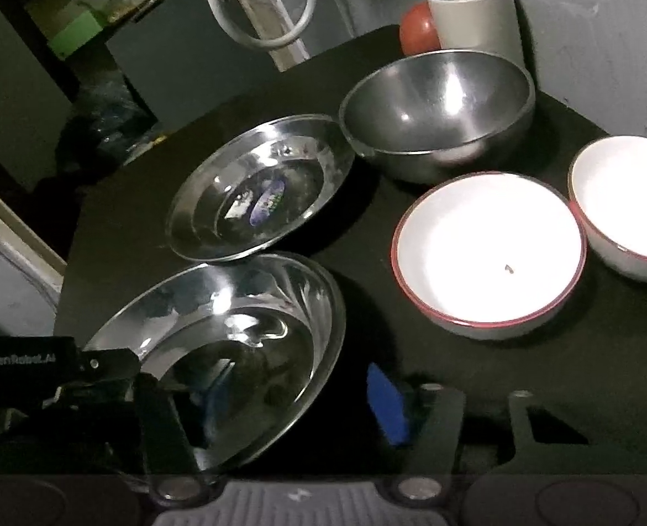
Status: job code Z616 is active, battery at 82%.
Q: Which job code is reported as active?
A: The active job code is Z616.
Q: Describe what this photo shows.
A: A wrist-camera view looks over a dark tabletop holding several metal and white bowls, with a black gripper along the bottom edge.
Q: please estimate depth for the red ball located at (416, 27)
A: 31.7 centimetres, roughly.
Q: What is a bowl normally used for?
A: Holding or serving food
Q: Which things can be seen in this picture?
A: There are shiny metal bowls, white bowls with red rims, a round red object, a pale cylindrical object and parts of a black gripper on or around a dark table.
